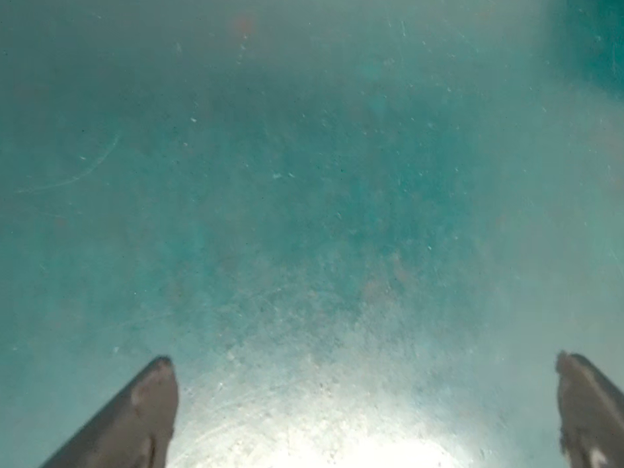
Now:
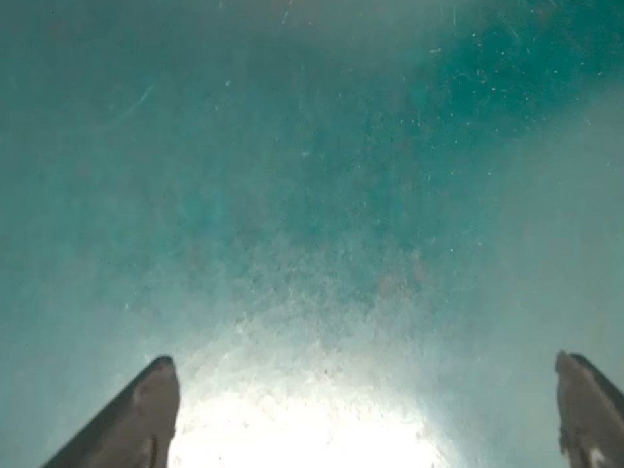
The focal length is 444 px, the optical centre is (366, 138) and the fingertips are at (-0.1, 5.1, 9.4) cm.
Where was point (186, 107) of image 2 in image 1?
[155, 148]
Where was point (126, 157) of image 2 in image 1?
[101, 204]
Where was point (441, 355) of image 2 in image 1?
[433, 352]
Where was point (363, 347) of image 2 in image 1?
[355, 355]
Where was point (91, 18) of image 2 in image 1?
[53, 78]
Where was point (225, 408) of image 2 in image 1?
[225, 437]
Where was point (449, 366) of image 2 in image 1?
[442, 361]
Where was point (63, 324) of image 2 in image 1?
[53, 377]
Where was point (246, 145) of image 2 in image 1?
[217, 176]
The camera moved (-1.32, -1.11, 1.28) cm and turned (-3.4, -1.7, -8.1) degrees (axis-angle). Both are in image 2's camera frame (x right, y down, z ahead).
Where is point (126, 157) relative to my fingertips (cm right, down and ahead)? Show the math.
Same point in image 1: (101, 204)
Lens distortion: small, but non-square pixels can throw off triangulation
Depth by eye ≈ 23.8 cm
Right of the camera = (x - centre x) × depth / focal length = (126 - 366) × 23.8 / 444 = -12.9 cm
Down from the camera = (y - centre y) × depth / focal length = (157 - 138) × 23.8 / 444 = 1.0 cm
From the fingertips = (right, down, depth) - fingertips = (-12.9, 1.0, 23.8) - (-0.1, 5.1, 9.4) = (-12.8, -4.1, 14.4) cm
Would the fingertips close on that exact spot? no
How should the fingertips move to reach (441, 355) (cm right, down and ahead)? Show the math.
Same point in image 1: (433, 352)
Lens distortion: small
Without the rotation = (433, 352) rotated by (3.4, 1.7, 8.1) degrees = (416, 329)
Shift in y = 329 - 355 = -26 px
Pixels from centre = 329 - 138 = 191 px
Depth = (focal length × move down - pixels from centre × move ahead) / shift = (444 × (-1.11) - 191 × 1.28) / (-26) = (-492.84 - 244.48) / (-26) = -737.32 / (-26) = 28.4 cm
Right of the camera ≈ 4.8 cm
Down from the camera ≈ 13.0 cm
From the fingertips = (right, down, depth) - fingertips = (4.8, 13.0, 28.4) - (-0.1, 5.1, 9.4) = (4.9, 7.9, 19.0) cm
Would the fingertips close on that exact spot? no
